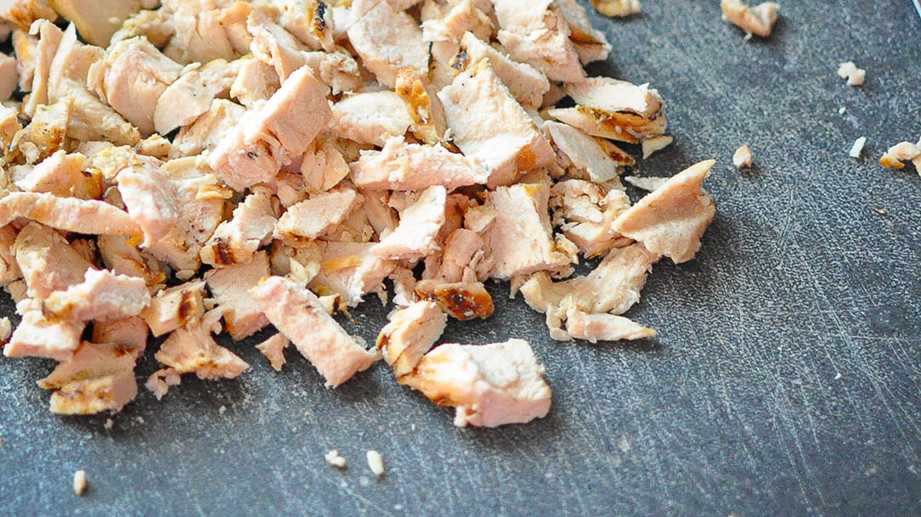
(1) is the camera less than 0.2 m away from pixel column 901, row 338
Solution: no
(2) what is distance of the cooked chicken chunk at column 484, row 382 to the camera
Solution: 0.351 m
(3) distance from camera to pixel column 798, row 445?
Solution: 0.354 m
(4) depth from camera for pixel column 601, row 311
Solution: 0.372 m
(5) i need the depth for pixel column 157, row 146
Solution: 0.384 m
